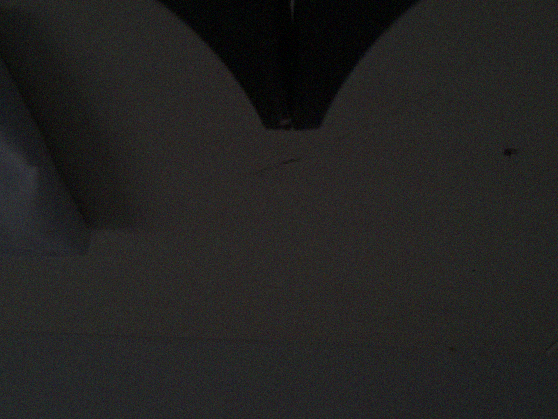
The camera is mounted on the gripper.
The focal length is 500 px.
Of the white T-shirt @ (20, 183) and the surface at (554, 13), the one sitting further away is the white T-shirt @ (20, 183).
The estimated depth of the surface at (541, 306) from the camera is 55.7 cm.
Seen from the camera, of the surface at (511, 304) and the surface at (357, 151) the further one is the surface at (511, 304).
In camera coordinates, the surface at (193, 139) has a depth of 37.4 cm.
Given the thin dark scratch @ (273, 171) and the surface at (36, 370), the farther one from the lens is the surface at (36, 370).
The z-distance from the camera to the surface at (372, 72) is 31.8 cm.
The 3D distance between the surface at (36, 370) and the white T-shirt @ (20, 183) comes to 36.6 cm.
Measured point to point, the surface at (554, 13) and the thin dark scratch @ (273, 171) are 21.2 cm apart.
